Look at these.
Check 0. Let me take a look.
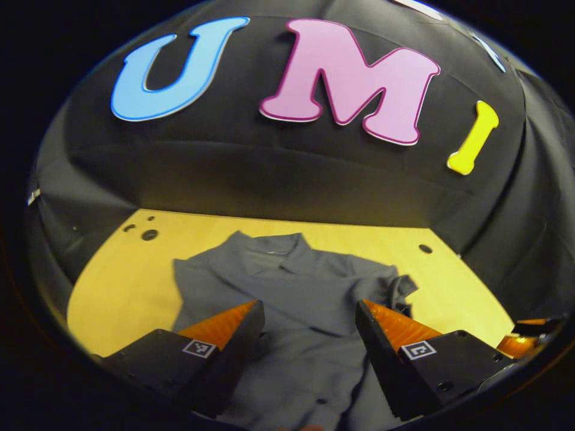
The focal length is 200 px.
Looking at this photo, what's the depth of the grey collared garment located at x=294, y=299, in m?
approximately 0.318 m
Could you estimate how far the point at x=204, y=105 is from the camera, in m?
approximately 0.300 m
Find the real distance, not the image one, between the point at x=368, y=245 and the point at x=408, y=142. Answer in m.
approximately 0.327 m
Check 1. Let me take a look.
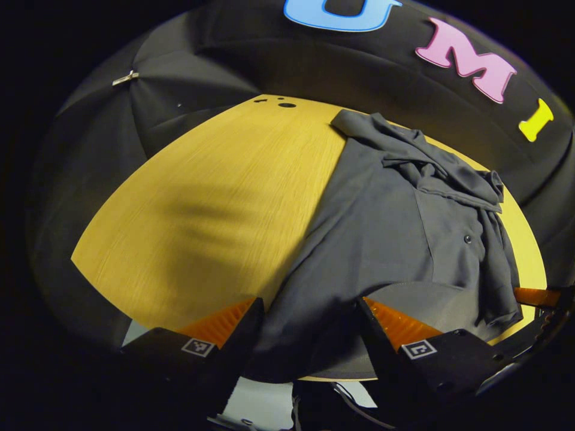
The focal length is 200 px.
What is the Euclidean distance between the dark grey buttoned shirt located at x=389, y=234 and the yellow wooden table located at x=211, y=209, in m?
approximately 0.204 m
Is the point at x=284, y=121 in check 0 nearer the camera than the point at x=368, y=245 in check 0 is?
yes
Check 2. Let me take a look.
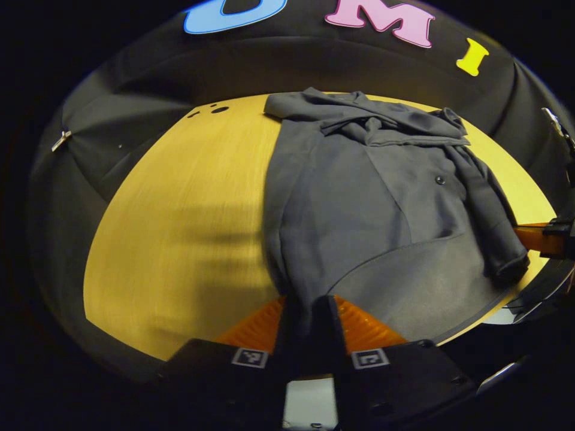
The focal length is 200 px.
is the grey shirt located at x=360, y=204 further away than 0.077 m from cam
yes
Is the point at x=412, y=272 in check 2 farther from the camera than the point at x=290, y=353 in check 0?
no
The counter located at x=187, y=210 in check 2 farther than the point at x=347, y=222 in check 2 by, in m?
approximately 0.039 m
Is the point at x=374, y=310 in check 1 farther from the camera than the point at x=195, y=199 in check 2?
no
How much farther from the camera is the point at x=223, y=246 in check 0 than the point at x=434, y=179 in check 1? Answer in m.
0.169 m
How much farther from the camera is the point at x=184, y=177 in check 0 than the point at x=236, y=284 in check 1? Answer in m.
0.280 m
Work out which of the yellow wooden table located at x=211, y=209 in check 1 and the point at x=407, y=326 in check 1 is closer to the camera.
the point at x=407, y=326 in check 1
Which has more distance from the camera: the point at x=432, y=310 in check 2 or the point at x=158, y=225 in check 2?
the point at x=158, y=225 in check 2
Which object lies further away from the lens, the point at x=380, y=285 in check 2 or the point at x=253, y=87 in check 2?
the point at x=253, y=87 in check 2
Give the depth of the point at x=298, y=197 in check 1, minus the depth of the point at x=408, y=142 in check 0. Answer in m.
-0.119 m
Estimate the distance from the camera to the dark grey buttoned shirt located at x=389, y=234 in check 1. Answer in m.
approximately 0.193 m
